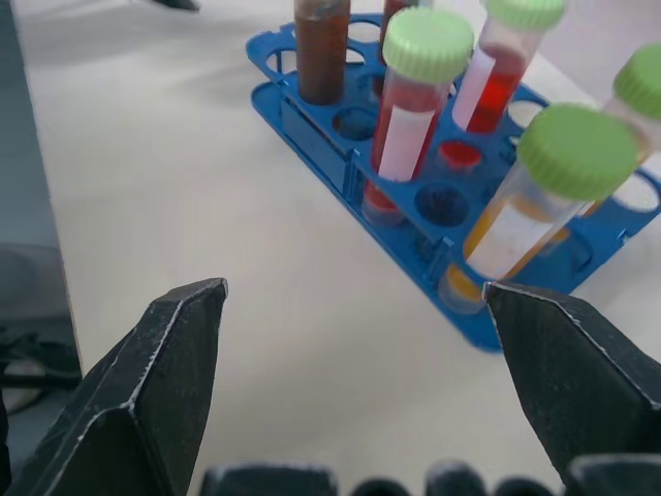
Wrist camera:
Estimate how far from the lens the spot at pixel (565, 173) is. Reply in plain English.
Looking through the camera, the spot at pixel (565, 173) is about 13 centimeters away.

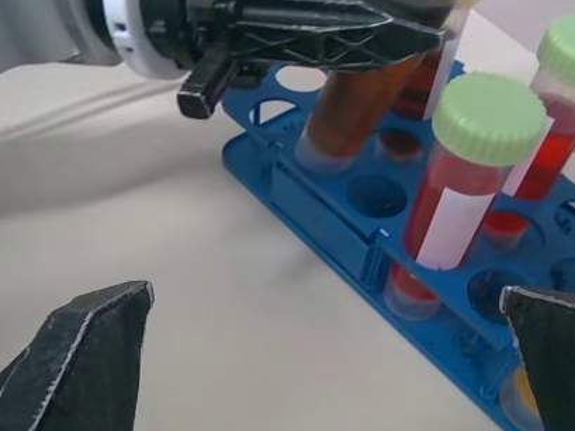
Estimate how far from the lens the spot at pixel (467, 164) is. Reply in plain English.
Looking through the camera, the spot at pixel (467, 164) is about 18 centimeters away.

